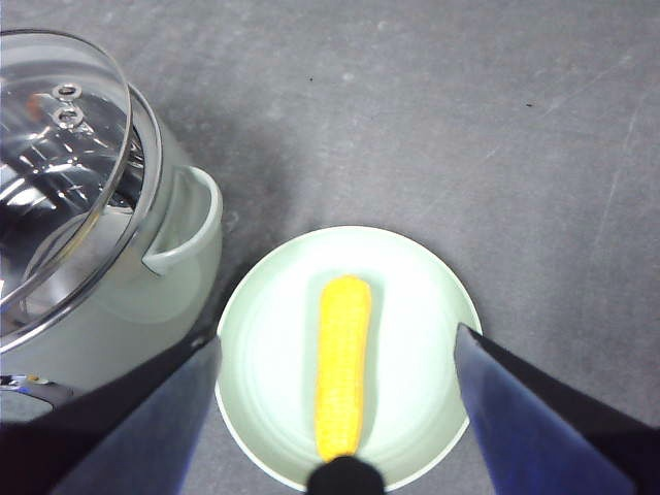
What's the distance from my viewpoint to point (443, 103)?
474 millimeters

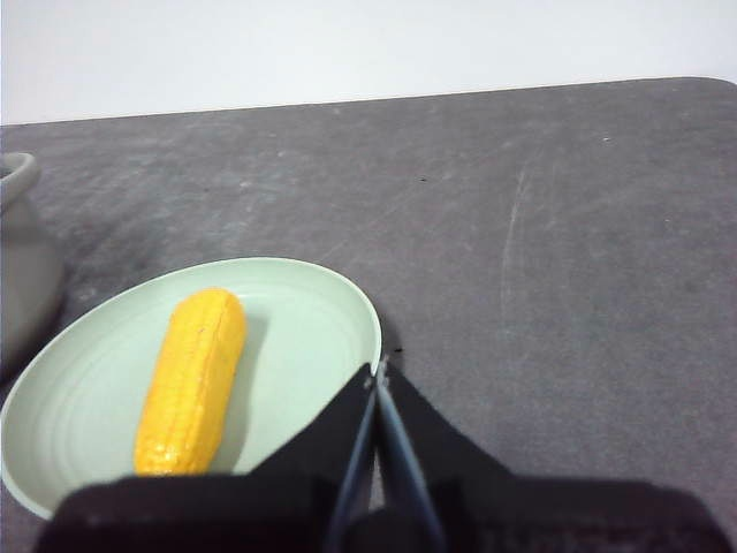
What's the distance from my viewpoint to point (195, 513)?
53 millimeters

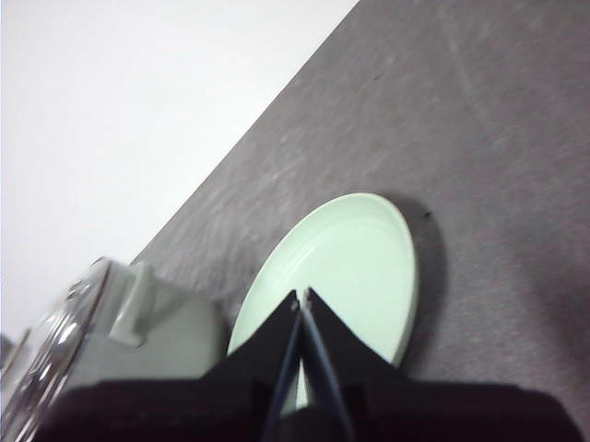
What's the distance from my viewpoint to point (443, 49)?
396 millimeters

